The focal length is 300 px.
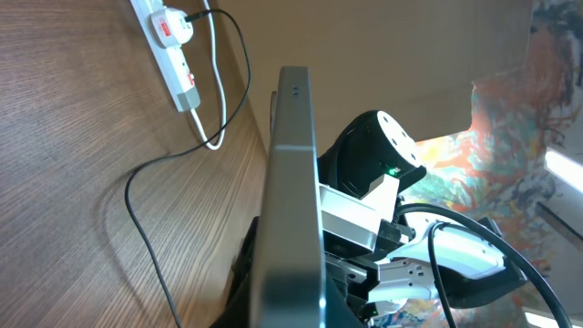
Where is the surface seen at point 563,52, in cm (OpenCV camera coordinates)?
(206.2, -85.6, 222.4)

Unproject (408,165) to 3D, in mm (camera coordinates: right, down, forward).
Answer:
(90, 0, 228)

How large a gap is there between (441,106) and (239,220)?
68.3cm

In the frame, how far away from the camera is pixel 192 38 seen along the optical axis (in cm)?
58.9

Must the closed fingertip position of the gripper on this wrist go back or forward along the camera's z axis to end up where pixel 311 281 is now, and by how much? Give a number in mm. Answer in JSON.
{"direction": "back", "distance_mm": 36}

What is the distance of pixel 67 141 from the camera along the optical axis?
0.907 ft

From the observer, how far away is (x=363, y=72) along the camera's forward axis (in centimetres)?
83.8

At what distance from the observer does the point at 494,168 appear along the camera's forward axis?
2693 mm

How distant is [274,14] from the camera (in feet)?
2.541

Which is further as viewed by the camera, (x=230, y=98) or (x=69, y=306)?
(x=230, y=98)

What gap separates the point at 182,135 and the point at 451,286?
0.468 metres

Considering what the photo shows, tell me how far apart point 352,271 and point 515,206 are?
342.3cm

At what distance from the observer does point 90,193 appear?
0.291 metres

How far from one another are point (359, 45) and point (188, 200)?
0.618 m

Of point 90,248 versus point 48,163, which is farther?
point 90,248

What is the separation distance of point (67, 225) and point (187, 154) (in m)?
0.239

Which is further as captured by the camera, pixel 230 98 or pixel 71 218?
pixel 230 98

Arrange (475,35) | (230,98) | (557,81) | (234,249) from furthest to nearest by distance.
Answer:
(557,81) → (475,35) → (230,98) → (234,249)

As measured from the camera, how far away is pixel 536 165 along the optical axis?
2.646 metres

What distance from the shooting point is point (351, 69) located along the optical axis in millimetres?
836

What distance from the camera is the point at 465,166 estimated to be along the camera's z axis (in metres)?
2.711

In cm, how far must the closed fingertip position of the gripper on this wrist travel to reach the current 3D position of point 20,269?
24.2

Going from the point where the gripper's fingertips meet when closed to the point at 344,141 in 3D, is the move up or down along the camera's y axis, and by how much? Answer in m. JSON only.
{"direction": "up", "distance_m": 0.054}

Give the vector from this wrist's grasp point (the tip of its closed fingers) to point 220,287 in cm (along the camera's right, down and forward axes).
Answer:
(-12.4, 18.1, 42.0)

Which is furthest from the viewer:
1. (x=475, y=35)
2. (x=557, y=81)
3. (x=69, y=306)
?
(x=557, y=81)

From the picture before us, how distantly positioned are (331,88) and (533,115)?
2.489 metres

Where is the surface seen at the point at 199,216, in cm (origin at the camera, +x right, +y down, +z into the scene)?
(-15.3, 8.5, 49.1)
